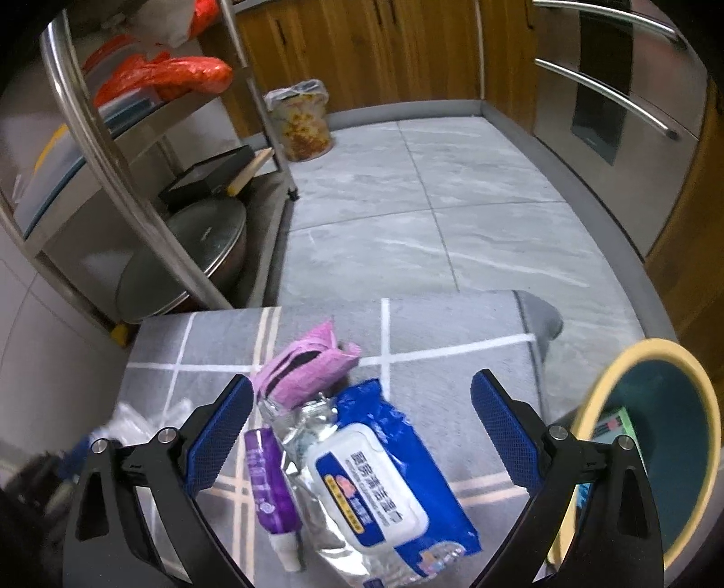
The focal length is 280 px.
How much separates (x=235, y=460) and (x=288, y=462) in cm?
7.4

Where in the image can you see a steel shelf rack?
(120, 186)

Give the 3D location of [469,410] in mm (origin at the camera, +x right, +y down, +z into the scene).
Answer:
(86, 91, 201)

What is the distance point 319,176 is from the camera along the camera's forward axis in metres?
0.907

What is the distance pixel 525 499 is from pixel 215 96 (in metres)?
0.678

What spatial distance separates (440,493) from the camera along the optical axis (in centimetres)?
14.8

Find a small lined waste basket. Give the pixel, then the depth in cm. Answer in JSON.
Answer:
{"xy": [300, 121], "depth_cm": 86.4}

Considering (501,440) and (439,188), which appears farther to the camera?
(439,188)

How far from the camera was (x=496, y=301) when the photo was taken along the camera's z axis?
25.0 centimetres

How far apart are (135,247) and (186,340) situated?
1.669 ft

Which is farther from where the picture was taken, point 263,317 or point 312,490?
point 263,317

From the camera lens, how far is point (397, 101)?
41.09 inches

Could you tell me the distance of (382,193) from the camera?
0.778 metres

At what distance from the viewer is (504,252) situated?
0.578m

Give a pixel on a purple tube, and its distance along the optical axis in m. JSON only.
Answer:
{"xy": [271, 484], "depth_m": 0.167}

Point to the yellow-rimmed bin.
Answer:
(655, 447)

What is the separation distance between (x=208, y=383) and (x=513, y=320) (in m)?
0.316

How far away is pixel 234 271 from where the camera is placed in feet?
1.437

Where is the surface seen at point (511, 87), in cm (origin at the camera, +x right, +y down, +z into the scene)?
(55.9, -79.3, 70.8)

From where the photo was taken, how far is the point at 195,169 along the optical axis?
2.242 feet

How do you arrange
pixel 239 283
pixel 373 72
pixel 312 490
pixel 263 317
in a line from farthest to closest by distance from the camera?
pixel 373 72 > pixel 239 283 > pixel 263 317 > pixel 312 490

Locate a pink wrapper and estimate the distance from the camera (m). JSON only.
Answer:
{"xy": [307, 367], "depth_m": 0.201}
